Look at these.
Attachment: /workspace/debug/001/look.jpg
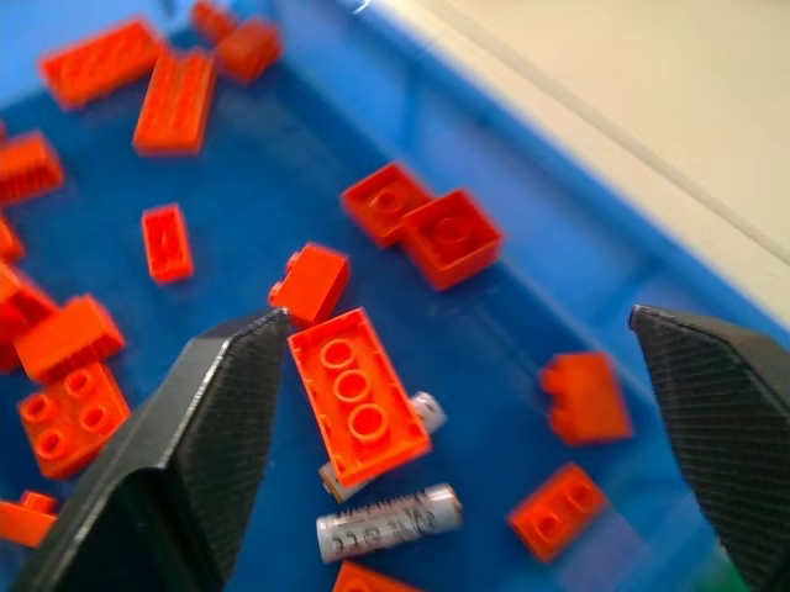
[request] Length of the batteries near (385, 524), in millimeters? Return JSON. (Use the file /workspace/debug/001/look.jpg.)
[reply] {"answer_mm": 47}
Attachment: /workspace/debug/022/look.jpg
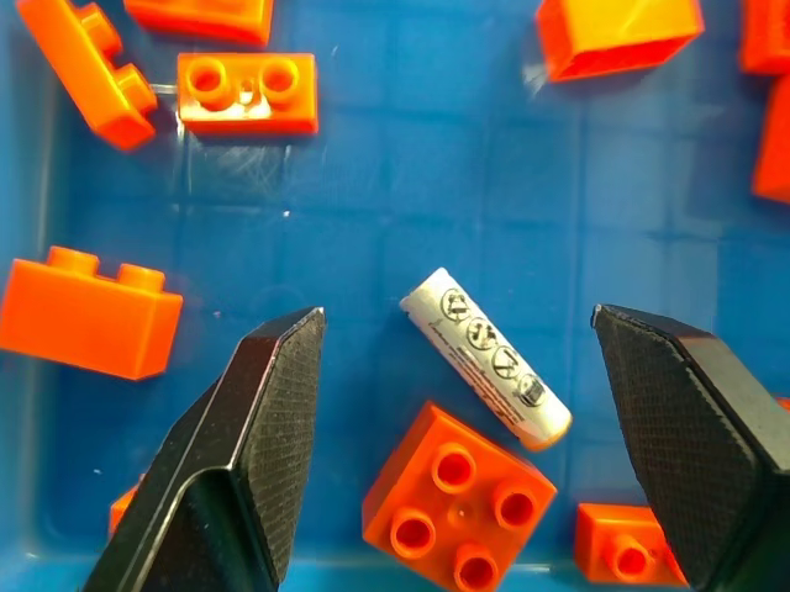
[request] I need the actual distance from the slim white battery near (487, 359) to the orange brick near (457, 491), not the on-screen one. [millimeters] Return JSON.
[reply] {"answer_mm": 32}
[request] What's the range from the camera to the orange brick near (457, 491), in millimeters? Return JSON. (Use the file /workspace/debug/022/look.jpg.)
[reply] {"answer_mm": 112}
